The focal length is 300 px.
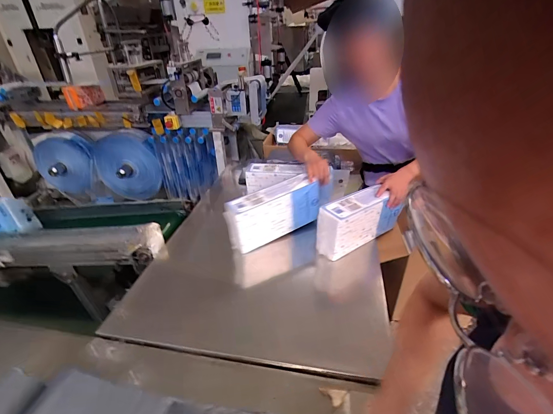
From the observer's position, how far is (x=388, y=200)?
0.94 m

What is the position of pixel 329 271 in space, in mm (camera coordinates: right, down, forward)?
(165, 204, 941)

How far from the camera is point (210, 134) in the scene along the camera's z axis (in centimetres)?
165.5

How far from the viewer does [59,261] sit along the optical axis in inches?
39.91

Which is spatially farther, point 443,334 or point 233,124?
point 233,124

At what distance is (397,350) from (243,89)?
1361mm

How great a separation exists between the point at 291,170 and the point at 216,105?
0.66 meters

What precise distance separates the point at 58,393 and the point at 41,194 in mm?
1747

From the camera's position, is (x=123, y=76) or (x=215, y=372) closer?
(x=215, y=372)

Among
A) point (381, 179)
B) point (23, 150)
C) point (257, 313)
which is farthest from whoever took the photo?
point (23, 150)

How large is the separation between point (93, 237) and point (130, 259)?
0.14 metres

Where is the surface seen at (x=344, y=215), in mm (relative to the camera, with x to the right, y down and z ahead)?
(198, 24, 867)

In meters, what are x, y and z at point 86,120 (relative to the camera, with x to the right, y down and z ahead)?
(-0.935, -0.424, 1.475)

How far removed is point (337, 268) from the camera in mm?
956

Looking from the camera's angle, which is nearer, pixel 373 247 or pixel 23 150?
pixel 373 247

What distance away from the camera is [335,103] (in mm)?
1102

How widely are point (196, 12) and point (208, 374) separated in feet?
6.55

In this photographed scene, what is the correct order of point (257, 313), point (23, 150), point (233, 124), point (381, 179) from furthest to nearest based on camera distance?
point (23, 150) > point (233, 124) > point (381, 179) > point (257, 313)

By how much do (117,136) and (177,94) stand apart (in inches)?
17.52

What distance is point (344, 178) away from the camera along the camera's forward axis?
114.1cm

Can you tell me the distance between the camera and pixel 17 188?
1.89 metres

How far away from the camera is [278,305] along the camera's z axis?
90.9cm

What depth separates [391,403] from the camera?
1.561 ft
